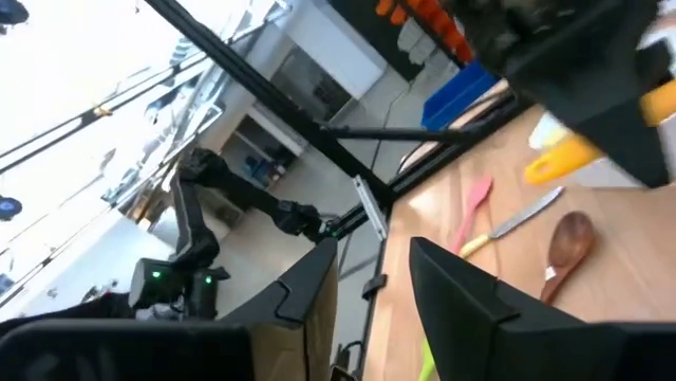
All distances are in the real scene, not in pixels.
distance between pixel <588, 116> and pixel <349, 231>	0.740 m.
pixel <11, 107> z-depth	2.745 m.
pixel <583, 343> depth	0.040 m.
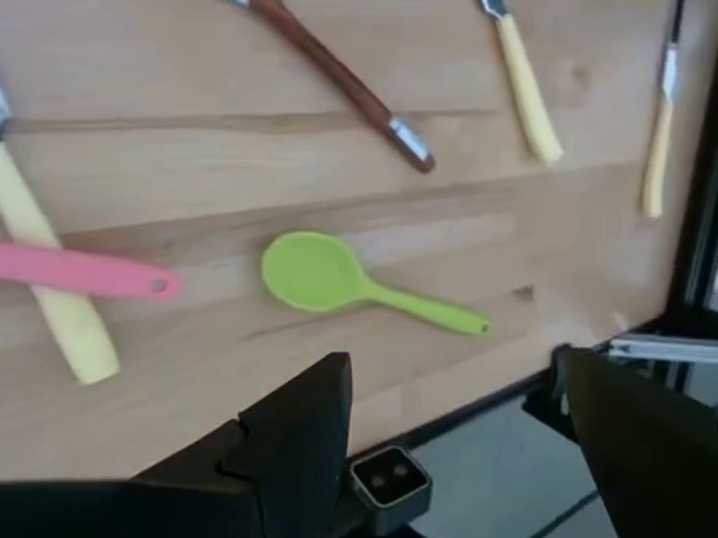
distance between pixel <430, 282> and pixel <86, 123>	0.219 m.
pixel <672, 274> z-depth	0.557 m.
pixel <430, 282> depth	0.353 m.
